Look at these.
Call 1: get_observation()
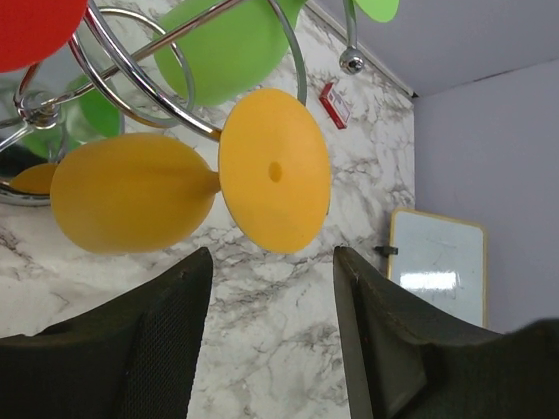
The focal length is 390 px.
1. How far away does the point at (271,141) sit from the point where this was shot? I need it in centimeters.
17.7 cm
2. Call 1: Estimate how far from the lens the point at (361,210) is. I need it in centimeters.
69.4 cm
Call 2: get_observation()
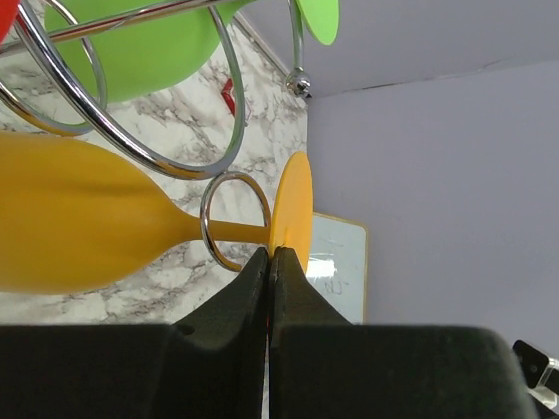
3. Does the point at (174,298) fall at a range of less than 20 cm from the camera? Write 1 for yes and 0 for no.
0
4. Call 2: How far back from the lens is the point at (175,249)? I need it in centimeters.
49.4 cm
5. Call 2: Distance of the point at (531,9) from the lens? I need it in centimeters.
63.2 cm
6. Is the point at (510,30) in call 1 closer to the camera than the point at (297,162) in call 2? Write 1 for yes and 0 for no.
0
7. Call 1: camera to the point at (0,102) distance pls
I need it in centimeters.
28.6 cm
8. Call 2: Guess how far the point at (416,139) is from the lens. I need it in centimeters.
87.4 cm
